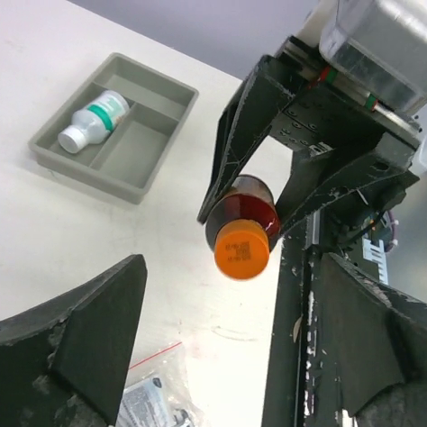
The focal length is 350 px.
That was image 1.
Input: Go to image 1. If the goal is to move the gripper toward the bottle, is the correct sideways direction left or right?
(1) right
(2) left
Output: (2)
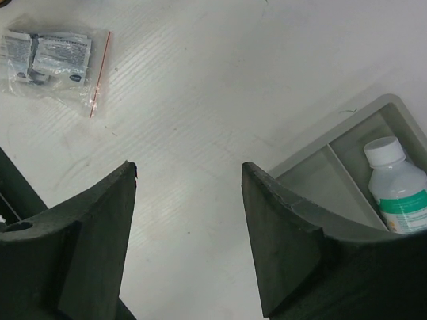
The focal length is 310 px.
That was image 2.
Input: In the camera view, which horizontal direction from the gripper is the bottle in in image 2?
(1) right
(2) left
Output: (1)
